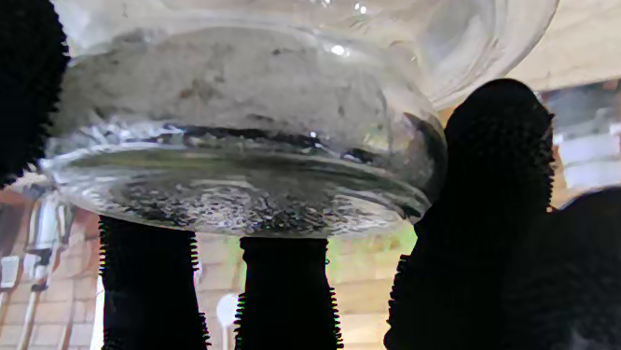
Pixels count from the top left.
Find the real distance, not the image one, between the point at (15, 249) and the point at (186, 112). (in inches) 28.8 in
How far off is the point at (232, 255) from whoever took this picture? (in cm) 52.2 cm
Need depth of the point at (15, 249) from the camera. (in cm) 68.4 cm
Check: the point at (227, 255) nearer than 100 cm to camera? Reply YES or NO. YES
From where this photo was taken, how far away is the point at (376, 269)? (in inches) 17.7 in
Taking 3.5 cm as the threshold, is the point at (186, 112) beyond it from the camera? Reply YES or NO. YES
